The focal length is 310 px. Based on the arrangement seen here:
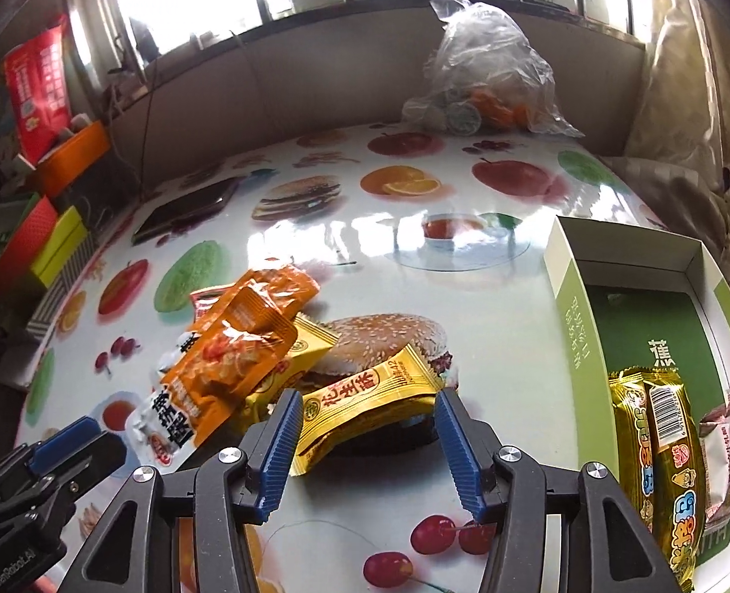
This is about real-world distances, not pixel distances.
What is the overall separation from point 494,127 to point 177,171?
0.559 metres

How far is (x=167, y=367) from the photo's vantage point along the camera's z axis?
0.510ft

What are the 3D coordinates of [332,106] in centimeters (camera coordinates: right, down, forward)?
(-5.4, -32.0, 44.5)

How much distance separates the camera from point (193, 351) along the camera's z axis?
156mm

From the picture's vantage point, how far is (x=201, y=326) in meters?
0.174

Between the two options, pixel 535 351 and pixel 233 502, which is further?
pixel 535 351

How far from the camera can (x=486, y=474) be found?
66 mm

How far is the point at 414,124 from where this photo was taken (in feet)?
1.219

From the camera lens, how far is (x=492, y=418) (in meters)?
0.128

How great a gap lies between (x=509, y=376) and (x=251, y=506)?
130 millimetres

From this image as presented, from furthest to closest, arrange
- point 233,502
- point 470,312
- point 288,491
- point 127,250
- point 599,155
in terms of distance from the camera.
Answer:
1. point 599,155
2. point 127,250
3. point 470,312
4. point 288,491
5. point 233,502

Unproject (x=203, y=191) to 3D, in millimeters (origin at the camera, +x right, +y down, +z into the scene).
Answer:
(-219, -146, 361)

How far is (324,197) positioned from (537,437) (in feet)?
0.873

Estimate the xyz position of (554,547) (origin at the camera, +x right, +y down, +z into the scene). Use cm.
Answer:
(8.2, 10.6, 7.9)

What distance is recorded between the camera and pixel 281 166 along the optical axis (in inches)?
14.73

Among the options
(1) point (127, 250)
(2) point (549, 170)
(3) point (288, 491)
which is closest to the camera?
(3) point (288, 491)

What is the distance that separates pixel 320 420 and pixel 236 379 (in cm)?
5.0

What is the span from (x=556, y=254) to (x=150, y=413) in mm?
253

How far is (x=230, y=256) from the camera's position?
10.00 inches

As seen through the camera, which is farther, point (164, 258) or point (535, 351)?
point (164, 258)

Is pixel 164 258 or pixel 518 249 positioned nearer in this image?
pixel 518 249

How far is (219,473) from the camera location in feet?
0.212

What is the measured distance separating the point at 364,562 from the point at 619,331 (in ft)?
0.597
